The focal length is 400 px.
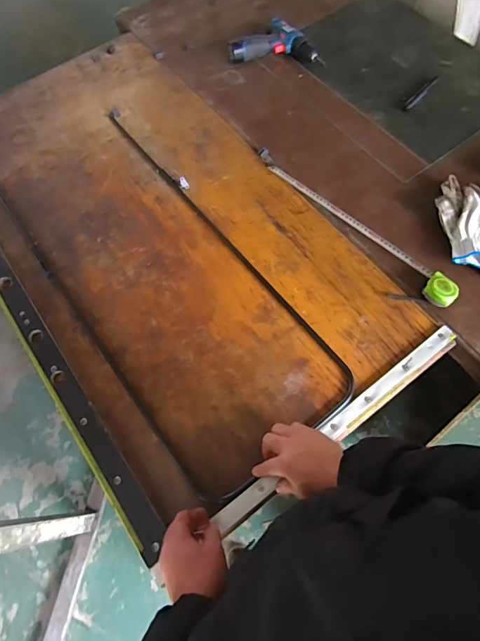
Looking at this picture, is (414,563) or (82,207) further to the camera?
(82,207)

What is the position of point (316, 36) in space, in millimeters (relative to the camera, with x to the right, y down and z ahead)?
(207, -768, 1073)

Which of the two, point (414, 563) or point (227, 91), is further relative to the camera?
point (227, 91)

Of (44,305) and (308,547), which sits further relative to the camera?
(44,305)

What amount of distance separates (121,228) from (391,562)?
797 mm

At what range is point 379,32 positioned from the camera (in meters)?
1.139

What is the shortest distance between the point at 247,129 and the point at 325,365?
0.608 m

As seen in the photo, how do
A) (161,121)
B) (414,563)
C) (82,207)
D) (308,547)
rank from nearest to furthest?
(414,563), (308,547), (82,207), (161,121)

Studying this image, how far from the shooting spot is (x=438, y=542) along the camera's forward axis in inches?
10.01

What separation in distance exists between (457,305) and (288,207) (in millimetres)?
395

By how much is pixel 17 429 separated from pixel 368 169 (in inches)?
57.00

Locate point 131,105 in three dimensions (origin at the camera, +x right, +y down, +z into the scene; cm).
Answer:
(-27.7, -54.5, 102.3)

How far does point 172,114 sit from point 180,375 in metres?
0.673

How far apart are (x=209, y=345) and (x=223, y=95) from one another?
2.189 feet

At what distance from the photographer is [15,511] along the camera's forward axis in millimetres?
1358

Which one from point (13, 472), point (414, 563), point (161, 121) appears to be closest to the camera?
point (414, 563)

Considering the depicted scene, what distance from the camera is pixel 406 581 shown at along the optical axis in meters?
0.244

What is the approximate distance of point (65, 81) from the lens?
1071 millimetres

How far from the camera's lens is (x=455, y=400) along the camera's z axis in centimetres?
132.2

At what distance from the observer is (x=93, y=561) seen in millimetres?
1270

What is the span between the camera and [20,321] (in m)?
0.792

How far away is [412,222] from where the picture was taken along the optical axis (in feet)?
2.720

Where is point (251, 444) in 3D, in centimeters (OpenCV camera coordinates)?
(2.0, 20.8, 68.3)
